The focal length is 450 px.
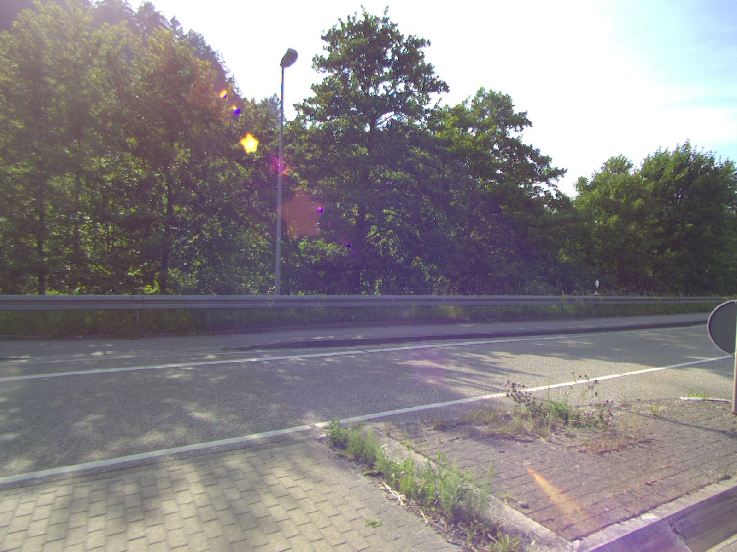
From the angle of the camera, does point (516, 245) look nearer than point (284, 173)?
No

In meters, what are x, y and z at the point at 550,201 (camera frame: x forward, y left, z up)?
(27.11, -10.96, 4.34)

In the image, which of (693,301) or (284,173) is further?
(693,301)

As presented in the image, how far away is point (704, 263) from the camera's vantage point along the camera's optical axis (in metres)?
29.8

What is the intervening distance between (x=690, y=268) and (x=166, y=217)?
3152cm

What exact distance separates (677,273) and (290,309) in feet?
89.4

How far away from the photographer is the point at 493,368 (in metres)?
7.50

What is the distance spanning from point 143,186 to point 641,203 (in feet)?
85.9

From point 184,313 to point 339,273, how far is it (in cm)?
726

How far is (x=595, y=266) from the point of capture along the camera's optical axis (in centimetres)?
2854

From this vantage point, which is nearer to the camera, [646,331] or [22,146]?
[22,146]

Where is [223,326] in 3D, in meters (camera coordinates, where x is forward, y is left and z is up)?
(11.22, 3.56, -1.20)

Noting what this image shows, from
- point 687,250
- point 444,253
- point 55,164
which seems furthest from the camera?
point 687,250

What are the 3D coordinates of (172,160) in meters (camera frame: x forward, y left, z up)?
(12.54, 5.36, 3.03)

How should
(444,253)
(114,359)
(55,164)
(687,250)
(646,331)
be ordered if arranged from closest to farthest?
1. (114,359)
2. (55,164)
3. (646,331)
4. (444,253)
5. (687,250)

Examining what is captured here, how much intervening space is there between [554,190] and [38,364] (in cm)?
2650

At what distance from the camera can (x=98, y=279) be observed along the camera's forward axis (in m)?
11.7

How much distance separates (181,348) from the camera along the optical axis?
916 centimetres

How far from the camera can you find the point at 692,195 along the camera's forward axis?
96.1 ft

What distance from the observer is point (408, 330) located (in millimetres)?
11716

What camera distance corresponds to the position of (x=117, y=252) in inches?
449

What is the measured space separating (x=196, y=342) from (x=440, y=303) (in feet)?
23.3

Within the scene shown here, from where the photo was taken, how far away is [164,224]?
1310cm
